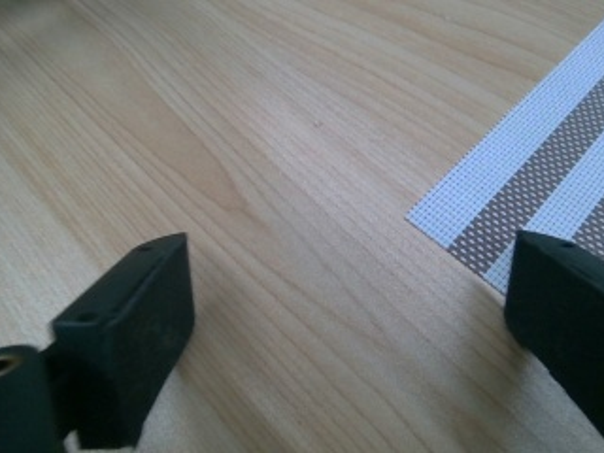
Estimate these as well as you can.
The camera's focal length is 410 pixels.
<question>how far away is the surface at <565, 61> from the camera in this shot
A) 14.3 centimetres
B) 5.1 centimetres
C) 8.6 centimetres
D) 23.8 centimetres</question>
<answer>A) 14.3 centimetres</answer>
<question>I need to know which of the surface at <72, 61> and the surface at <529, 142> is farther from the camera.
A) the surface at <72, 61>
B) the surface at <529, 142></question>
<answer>A) the surface at <72, 61></answer>
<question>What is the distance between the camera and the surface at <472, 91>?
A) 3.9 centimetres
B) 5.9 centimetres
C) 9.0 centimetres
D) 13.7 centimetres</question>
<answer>D) 13.7 centimetres</answer>
